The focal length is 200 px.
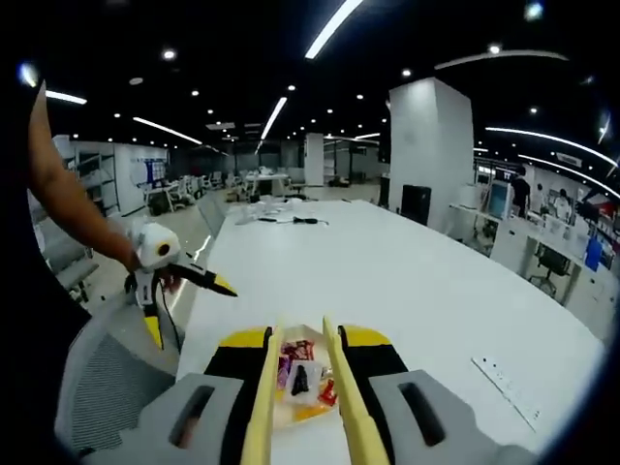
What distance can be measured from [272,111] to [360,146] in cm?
279.7

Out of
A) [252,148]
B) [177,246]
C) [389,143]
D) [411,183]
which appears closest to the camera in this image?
[177,246]

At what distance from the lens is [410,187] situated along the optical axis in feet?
8.006

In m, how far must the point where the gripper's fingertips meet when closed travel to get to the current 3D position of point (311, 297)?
0.414

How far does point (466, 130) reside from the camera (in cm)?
205.2

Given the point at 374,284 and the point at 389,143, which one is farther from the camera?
the point at 389,143

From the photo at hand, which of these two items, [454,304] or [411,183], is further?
[411,183]

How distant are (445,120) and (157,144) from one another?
25.378 feet

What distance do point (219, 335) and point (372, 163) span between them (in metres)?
6.100

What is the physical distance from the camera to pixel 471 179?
2373 millimetres

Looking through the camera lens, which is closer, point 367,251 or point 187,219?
point 367,251

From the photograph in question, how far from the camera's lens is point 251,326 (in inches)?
16.46

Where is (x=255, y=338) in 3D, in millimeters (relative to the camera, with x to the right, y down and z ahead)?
(-24, 48, 87)

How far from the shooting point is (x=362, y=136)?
543.5 centimetres

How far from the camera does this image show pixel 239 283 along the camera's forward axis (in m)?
0.585

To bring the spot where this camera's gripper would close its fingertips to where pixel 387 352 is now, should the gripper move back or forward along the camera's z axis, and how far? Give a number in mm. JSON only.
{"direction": "back", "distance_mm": 53}

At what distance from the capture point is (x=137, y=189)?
15.612 ft

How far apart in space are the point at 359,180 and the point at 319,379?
6012mm

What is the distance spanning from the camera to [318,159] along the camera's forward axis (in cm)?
586.9

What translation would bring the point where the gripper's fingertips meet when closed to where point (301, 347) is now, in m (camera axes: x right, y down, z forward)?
(-0.020, 0.144, 0.207)

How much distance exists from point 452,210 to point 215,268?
281.1 centimetres

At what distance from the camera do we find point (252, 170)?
5968 millimetres

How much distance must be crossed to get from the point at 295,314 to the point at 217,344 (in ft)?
0.650

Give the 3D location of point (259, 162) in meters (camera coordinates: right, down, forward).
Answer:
(-1.440, -2.297, 5.860)

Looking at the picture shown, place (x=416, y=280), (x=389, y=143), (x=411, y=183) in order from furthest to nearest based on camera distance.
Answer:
1. (x=389, y=143)
2. (x=411, y=183)
3. (x=416, y=280)

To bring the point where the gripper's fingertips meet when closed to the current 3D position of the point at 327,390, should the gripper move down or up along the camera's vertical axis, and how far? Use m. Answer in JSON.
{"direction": "down", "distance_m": 0.188}

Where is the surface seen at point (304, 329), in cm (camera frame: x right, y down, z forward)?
(-0.3, 18.7, 38.6)
